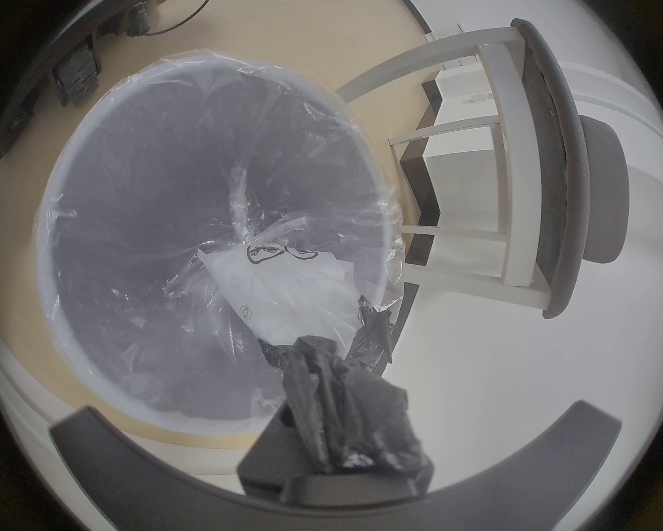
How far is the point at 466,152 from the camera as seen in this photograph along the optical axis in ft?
1.434

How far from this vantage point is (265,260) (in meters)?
0.101

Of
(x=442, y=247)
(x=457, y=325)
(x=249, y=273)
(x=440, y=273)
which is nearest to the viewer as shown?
(x=249, y=273)

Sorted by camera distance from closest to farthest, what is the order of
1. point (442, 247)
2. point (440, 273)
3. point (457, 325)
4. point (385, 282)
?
point (385, 282) → point (440, 273) → point (457, 325) → point (442, 247)

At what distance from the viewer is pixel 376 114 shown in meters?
0.490

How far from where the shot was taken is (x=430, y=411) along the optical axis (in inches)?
15.32

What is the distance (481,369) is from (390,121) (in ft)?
2.882

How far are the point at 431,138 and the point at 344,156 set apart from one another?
2.399 feet

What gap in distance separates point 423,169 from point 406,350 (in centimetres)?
65.5

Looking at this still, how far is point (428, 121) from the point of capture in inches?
25.93

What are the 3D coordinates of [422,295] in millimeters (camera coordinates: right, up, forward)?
(328, -104, 598)

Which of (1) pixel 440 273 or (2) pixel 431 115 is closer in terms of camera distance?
(1) pixel 440 273

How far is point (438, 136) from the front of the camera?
1.832ft

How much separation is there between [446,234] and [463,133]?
1.343 ft

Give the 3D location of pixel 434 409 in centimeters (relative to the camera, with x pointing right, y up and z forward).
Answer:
(29.7, -41.2, 38.7)

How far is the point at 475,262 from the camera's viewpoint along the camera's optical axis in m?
0.529

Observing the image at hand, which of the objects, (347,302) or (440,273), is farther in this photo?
(440,273)

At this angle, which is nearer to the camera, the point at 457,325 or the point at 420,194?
the point at 457,325

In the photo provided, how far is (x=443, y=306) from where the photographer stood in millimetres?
534

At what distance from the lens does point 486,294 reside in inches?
7.91

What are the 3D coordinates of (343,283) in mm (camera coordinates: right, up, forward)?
(7, -11, 112)

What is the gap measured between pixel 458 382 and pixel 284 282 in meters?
0.584

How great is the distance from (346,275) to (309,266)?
3.1 cm
